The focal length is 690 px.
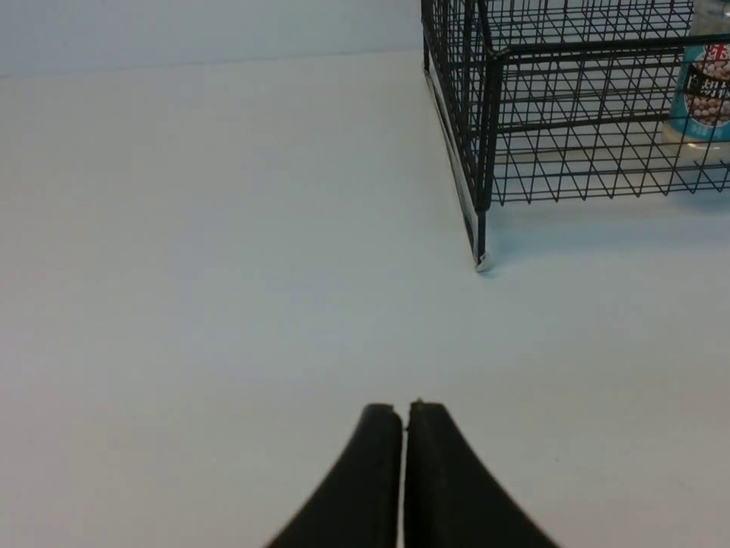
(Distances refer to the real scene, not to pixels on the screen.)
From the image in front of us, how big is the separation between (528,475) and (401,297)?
11.4 cm

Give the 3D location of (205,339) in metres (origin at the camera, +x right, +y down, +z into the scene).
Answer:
(-0.076, 0.031, 0.329)

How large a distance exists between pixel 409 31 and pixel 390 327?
1.059 feet

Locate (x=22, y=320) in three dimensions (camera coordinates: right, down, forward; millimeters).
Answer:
(-167, 23, 343)

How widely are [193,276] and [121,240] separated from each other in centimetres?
5.6

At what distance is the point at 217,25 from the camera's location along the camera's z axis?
1.784 feet

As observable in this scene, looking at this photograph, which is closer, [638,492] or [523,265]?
[638,492]

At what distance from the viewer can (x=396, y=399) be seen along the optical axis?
0.30 metres

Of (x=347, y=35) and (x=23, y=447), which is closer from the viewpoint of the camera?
(x=23, y=447)

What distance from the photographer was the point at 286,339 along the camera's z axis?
0.33 metres

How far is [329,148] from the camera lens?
0.46m

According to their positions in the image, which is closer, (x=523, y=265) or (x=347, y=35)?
(x=523, y=265)

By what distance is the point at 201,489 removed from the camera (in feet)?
0.89

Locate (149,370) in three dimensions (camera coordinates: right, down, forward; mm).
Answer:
(-98, 44, 315)

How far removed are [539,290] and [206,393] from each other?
169 millimetres

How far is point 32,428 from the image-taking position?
0.961 feet

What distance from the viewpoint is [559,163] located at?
0.43 meters

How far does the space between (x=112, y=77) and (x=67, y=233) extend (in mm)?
200

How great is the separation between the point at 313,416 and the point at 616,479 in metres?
0.12

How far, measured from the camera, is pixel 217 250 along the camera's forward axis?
381 millimetres

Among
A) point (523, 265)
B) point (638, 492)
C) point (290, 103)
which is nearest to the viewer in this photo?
point (638, 492)

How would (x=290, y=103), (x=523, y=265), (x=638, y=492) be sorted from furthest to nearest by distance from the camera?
(x=290, y=103) > (x=523, y=265) > (x=638, y=492)

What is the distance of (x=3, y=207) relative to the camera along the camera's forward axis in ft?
1.37
